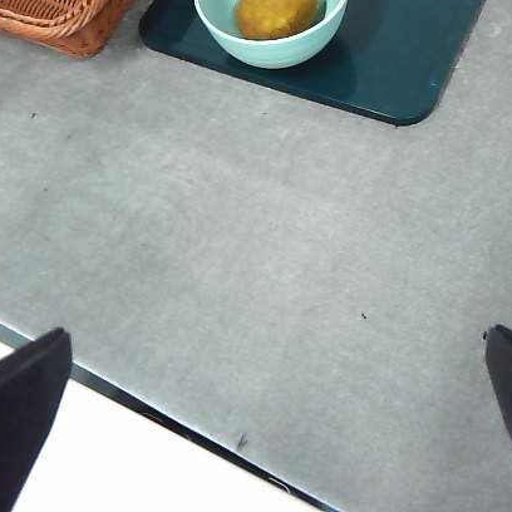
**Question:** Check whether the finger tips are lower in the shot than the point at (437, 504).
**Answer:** no

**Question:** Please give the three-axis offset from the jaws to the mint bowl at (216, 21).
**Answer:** left: 4.9 cm, up: 4.8 cm, forward: 36.2 cm

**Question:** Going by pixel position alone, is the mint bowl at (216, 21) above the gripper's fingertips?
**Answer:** yes

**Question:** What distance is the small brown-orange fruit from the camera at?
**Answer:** 43.4 cm

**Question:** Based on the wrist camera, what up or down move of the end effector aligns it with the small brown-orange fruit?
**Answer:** up: 6.2 cm

